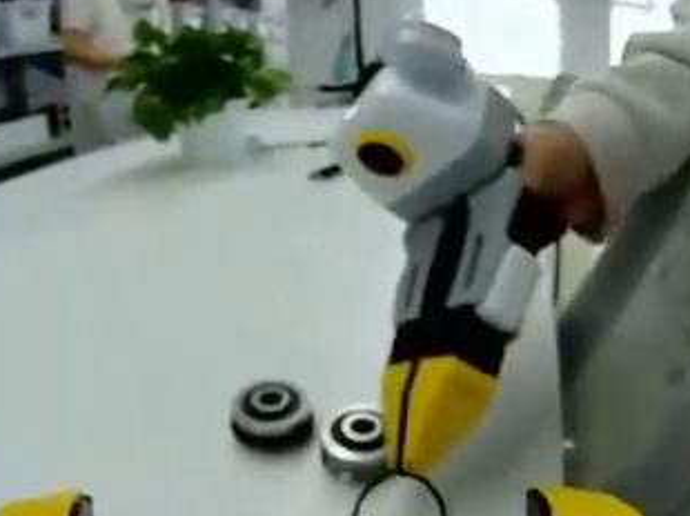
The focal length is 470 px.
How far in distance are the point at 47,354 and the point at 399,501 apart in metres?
0.272

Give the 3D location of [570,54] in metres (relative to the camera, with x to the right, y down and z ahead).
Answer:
(2.395, -2.131, 4.250)

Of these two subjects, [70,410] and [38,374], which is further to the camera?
[38,374]

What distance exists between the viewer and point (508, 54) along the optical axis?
4454mm

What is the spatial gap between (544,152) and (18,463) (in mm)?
327

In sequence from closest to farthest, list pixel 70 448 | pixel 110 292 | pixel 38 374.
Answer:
pixel 70 448 → pixel 38 374 → pixel 110 292

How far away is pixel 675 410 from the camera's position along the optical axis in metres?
0.220

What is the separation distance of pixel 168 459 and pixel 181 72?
750 millimetres

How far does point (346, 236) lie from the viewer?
0.513 m

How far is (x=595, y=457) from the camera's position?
0.888 feet

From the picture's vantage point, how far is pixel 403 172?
0.217 m

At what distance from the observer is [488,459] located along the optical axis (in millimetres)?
221

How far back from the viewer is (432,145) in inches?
7.93

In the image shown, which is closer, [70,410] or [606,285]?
[70,410]

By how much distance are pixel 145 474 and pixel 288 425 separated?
7.9 centimetres

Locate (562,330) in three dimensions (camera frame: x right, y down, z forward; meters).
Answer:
(0.181, 0.058, 0.362)

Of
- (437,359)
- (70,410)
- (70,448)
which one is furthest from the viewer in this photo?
(70,410)

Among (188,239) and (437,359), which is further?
(188,239)

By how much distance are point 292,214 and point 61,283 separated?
0.290 metres

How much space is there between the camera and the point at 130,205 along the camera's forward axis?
0.657m

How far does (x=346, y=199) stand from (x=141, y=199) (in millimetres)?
325

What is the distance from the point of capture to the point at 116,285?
0.410 meters

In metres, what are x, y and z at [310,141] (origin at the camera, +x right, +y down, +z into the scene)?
(-0.077, -0.273, 1.082)
